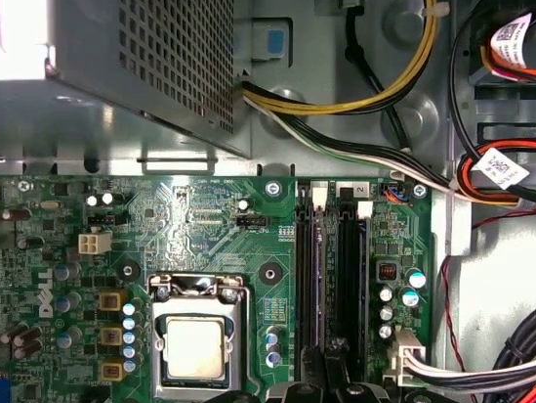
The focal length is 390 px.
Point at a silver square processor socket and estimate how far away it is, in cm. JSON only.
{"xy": [193, 353], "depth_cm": 19.6}
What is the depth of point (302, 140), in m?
0.190
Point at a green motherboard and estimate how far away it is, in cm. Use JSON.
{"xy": [99, 257], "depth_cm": 20.4}
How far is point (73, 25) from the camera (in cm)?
6.1
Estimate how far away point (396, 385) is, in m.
0.176
